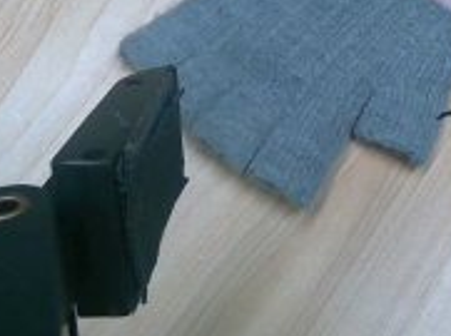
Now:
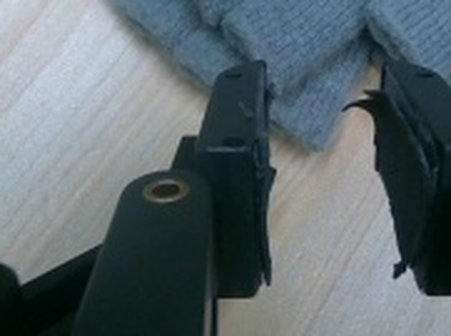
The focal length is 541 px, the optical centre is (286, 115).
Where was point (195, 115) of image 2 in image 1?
[208, 177]
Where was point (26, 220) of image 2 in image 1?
hidden
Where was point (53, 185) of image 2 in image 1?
hidden
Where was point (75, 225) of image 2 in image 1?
hidden
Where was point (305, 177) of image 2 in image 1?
[294, 230]
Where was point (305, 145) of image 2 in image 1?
[294, 203]
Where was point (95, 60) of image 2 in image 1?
hidden
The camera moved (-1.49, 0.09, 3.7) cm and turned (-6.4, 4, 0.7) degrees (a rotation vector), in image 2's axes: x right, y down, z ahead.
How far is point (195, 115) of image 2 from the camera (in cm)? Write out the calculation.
Match in image 1: (208, 177)
Lens distortion: small
Corrected for the turn = (208, 177) rotated by (6.4, -4, -0.7) degrees = (170, 118)
Disparity in x = 170 − 195 = -25 px
Pixels from centre = 170 − 286 = -116 px
Depth = (focal length × move right − pixels from centre × move ahead) / disparity = (541 × (-1.49) − (-116) × 3.7) / (-25) = (-806.09 − (-429.2)) / (-25) = -376.89 / (-25) = 15.1 cm
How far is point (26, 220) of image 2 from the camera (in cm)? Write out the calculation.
Match in image 1: hidden, so can't triangulate
Depth by eye ≈ 13.3 cm
